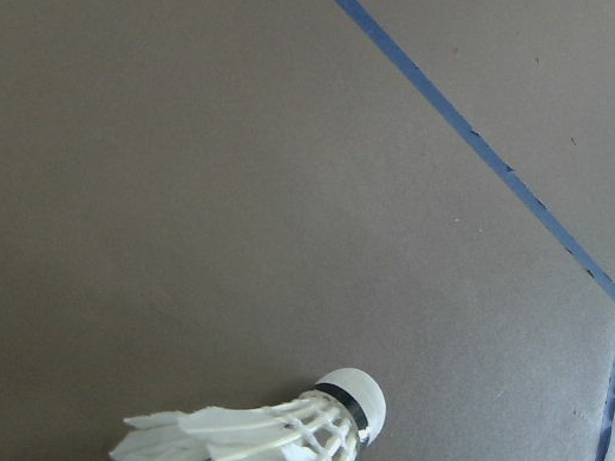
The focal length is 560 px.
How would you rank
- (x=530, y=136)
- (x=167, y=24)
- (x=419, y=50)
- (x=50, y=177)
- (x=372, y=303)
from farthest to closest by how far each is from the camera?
(x=530, y=136) → (x=419, y=50) → (x=372, y=303) → (x=167, y=24) → (x=50, y=177)

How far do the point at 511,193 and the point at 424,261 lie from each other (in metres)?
0.079

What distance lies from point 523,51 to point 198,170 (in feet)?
0.731

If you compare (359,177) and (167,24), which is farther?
(359,177)

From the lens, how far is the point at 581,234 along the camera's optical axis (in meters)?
0.331

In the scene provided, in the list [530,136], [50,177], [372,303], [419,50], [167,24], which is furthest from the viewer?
[530,136]

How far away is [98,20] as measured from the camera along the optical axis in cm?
18.4

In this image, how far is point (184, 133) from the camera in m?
0.196

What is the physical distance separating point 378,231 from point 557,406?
0.150 metres

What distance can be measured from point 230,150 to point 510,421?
0.627ft

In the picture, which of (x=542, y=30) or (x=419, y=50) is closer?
(x=419, y=50)

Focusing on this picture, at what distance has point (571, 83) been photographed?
1.138ft

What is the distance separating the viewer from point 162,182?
18.9cm

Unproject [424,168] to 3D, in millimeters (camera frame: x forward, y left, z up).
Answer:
(261, -55, 30)

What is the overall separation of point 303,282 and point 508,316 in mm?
126

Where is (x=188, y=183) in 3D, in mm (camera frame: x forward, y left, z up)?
(194, 42, 16)

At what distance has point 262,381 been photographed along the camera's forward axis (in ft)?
0.660

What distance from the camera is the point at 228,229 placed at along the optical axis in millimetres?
200

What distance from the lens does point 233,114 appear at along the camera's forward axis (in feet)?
0.681

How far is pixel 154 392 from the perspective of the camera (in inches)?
7.08

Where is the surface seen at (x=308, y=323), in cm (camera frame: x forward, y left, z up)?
(21.5, 0.0, -3.6)

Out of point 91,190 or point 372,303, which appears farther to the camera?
point 372,303

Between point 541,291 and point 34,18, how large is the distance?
0.268 m
